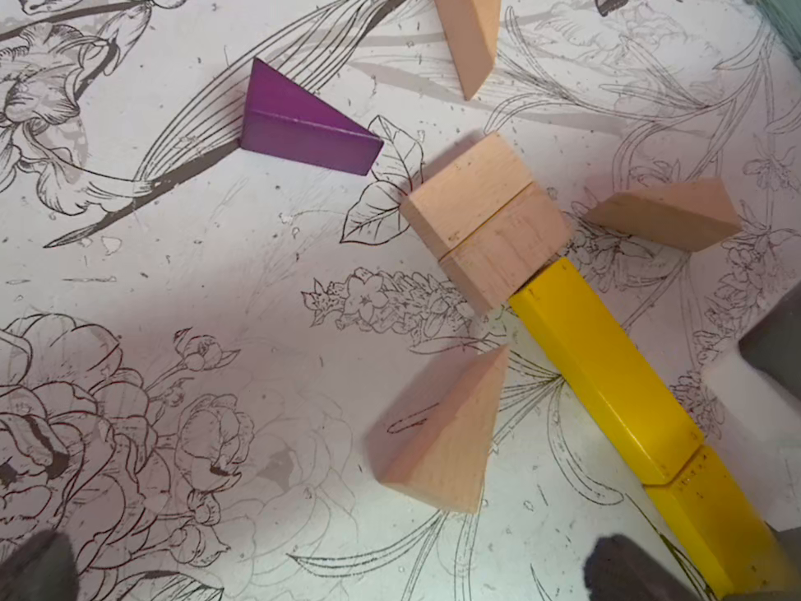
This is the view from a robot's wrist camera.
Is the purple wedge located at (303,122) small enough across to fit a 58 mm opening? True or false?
true

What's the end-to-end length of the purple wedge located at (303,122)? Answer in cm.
6.2 cm

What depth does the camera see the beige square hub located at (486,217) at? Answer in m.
0.247 m

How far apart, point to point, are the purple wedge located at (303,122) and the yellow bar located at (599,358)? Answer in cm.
15.6 cm

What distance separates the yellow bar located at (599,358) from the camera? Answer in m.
0.235 m

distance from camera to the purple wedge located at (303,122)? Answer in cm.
22.4 cm

